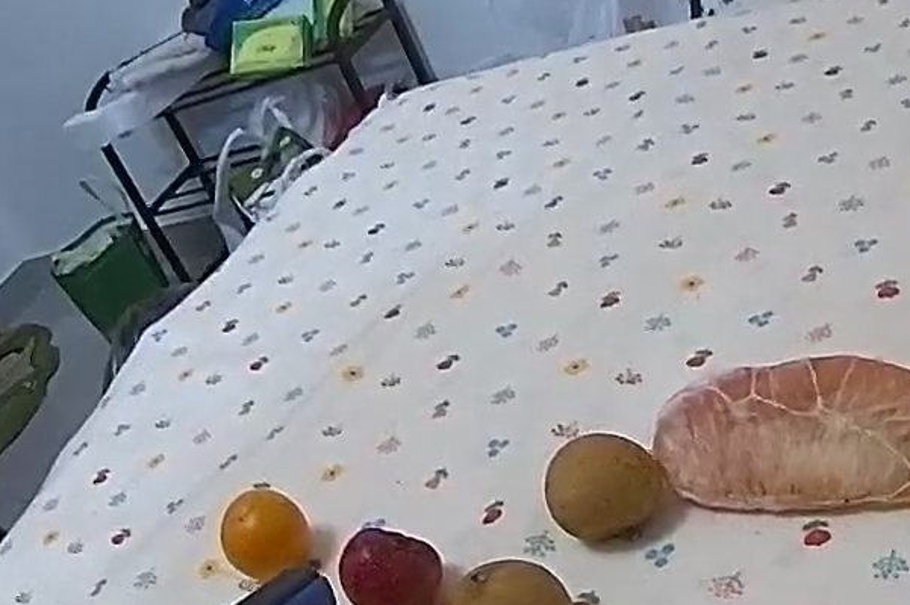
Would the robot find the kiwi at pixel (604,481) narrow enough for its fingers, which open to 40mm? (Y/N)
Y.
Does the kiwi have to shift right or left so it's in the horizontal middle of the photo?
left
